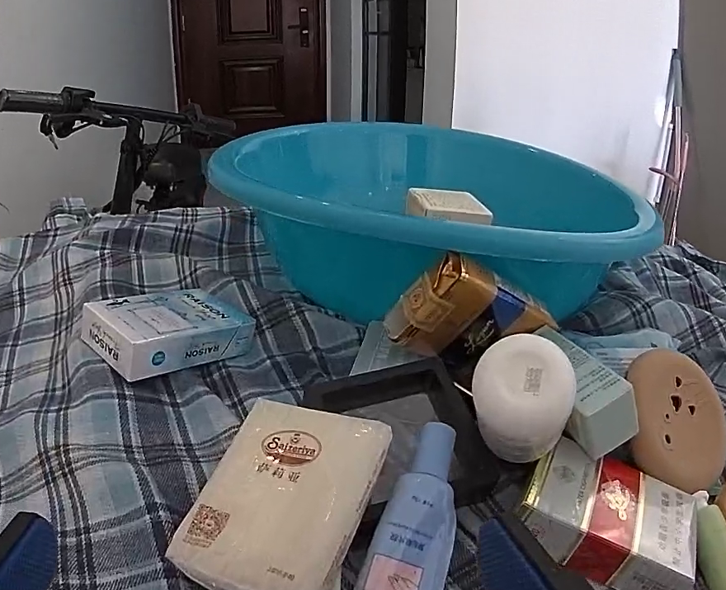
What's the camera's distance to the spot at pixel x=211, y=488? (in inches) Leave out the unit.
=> 7
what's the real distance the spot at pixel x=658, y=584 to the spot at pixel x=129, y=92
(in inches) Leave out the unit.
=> 110
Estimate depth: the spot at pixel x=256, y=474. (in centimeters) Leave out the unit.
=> 17
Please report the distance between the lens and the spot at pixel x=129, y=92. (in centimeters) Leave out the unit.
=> 231
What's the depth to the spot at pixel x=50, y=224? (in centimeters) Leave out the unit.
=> 47
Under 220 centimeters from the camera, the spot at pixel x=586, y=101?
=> Yes.
